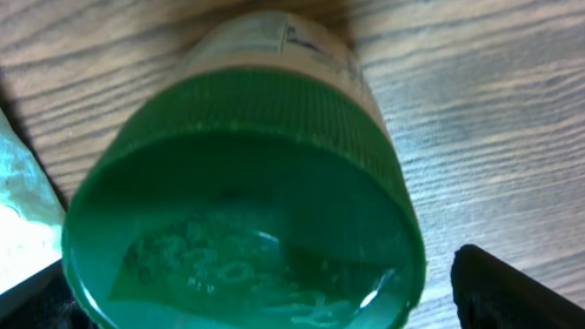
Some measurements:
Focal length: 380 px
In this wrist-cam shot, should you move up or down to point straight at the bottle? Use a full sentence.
Seen from the hand camera, aiming at the bottle calls for a shift up.
